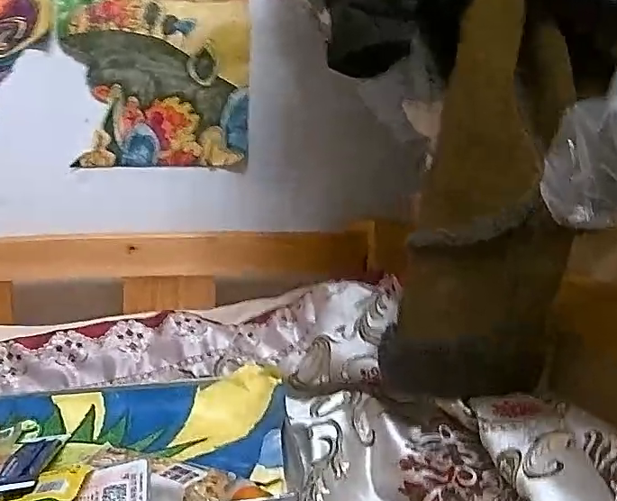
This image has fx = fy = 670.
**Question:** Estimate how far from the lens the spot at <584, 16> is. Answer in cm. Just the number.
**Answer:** 52

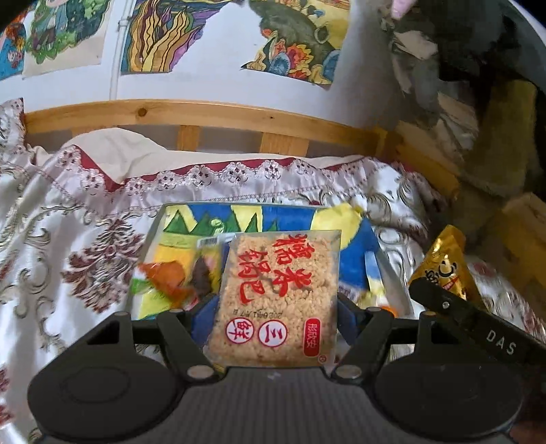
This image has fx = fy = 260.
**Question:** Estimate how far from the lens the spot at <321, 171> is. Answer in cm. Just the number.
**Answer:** 56

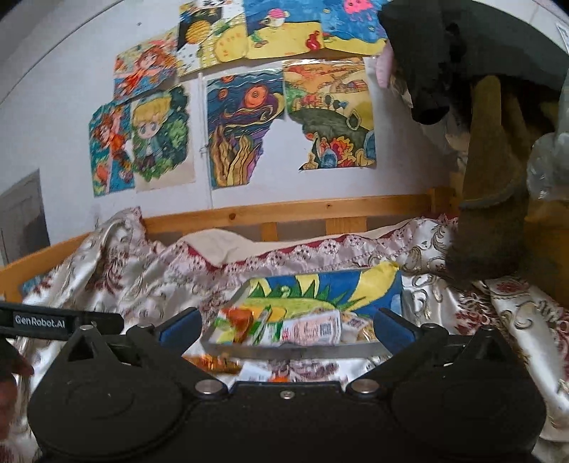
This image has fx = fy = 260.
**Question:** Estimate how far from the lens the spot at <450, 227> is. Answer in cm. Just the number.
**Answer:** 52

